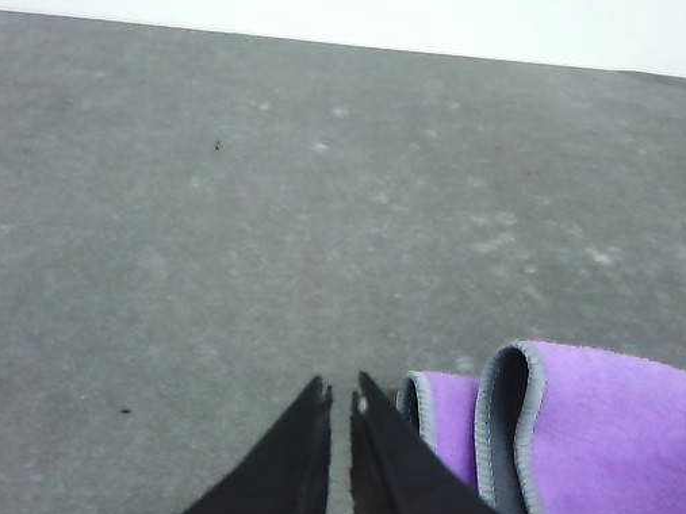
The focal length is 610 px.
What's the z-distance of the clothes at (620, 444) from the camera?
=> Around 236 millimetres
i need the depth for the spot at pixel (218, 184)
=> Around 410 millimetres
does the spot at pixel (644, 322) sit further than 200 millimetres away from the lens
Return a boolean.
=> True
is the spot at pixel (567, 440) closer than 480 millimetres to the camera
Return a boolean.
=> True
